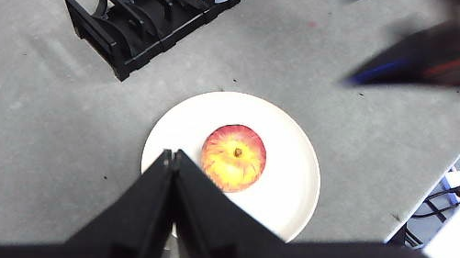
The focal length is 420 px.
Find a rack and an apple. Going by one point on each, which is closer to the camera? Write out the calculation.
Rack: pixel (167, 22), depth ≈ 62.1 cm
Apple: pixel (232, 151), depth ≈ 46.8 cm
Comparison: 46.8 < 62.1
Answer: apple
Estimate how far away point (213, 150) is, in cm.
47.4
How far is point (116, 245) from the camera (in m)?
0.060
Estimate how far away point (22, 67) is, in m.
0.610
